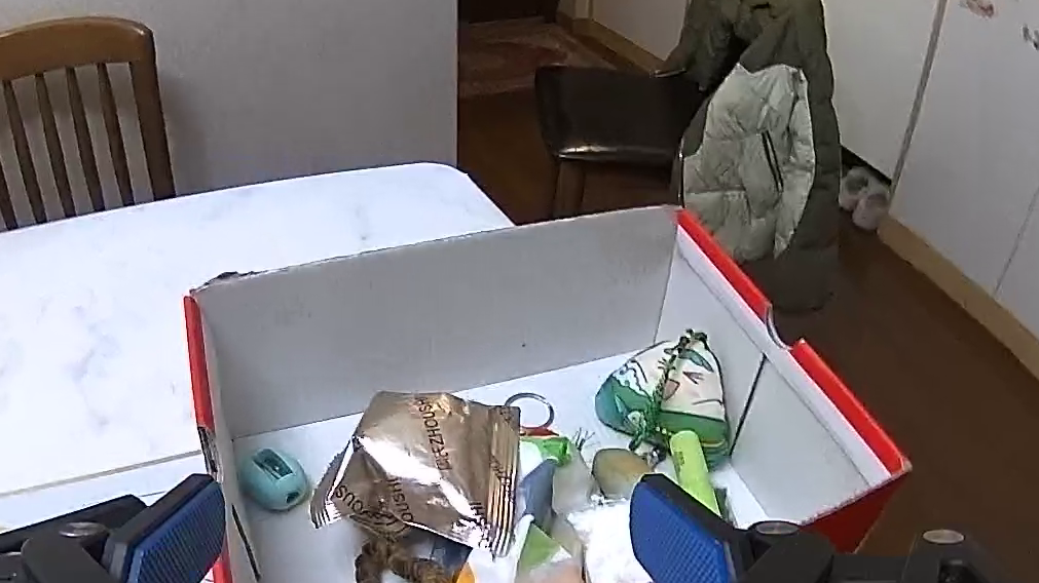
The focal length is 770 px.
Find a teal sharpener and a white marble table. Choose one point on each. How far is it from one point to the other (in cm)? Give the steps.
Teal sharpener: pixel (276, 478), depth ≈ 38.6 cm
White marble table: pixel (24, 325), depth ≈ 50.9 cm
Gap in the image plane ≈ 23.0 cm
Depth gap = 50.9 - 38.6 = 12.3 cm
Total distance = sqrt(gap in the image plane^2 + depth gap^2) = sqrt(23.0^2 + 12.3^2) = 26.1 cm
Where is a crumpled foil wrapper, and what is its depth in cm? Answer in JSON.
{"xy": [424, 459], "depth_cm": 33.8}
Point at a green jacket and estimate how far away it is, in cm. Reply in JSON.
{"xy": [755, 130], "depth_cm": 122.1}
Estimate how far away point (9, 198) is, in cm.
111.8
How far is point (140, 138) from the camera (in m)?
1.158
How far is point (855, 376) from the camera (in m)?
1.484
